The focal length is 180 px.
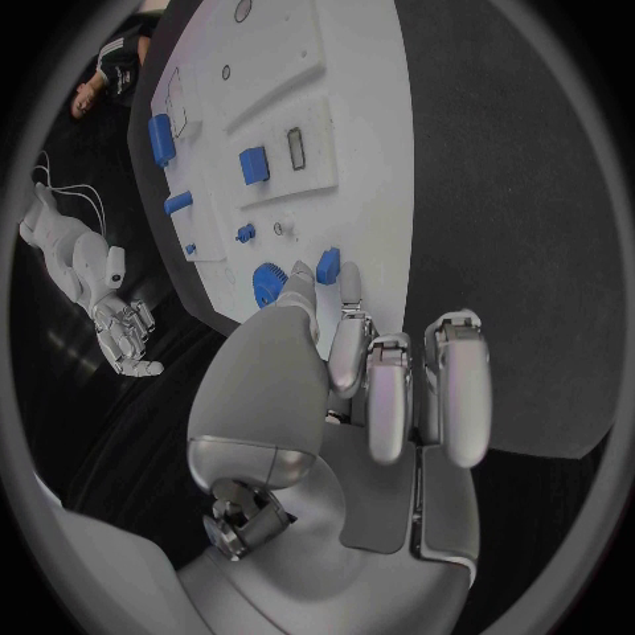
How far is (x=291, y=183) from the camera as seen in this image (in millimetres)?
121

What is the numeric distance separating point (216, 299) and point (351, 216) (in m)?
0.32

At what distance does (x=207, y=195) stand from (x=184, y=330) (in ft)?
4.01

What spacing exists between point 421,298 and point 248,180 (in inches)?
5.99

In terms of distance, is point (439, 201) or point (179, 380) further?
point (179, 380)

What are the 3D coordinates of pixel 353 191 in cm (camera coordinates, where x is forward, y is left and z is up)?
(11.0, -2.3, 7.0)

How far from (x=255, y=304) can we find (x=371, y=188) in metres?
0.20

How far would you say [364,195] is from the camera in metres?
0.11

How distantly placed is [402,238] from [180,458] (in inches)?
33.67

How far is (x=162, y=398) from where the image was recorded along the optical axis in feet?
2.23

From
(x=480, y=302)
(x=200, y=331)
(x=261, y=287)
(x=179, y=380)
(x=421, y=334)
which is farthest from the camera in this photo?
(x=200, y=331)

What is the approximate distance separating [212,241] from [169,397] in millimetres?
860

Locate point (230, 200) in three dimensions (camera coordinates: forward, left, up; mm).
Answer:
(171, 99, 107)

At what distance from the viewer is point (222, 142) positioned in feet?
0.44

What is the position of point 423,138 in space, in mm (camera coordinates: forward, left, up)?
(73, -60, 84)

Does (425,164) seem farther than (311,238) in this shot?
No

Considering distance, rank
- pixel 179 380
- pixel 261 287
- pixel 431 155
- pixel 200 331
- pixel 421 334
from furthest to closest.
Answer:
pixel 200 331 > pixel 179 380 > pixel 261 287 > pixel 421 334 > pixel 431 155

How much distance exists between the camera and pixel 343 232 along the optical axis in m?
0.13

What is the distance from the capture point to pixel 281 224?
143 millimetres

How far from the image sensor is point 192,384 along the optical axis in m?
0.74

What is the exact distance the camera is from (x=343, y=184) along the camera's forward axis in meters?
0.11

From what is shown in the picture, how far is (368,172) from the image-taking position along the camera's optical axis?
0.10 metres

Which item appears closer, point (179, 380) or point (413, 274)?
point (413, 274)
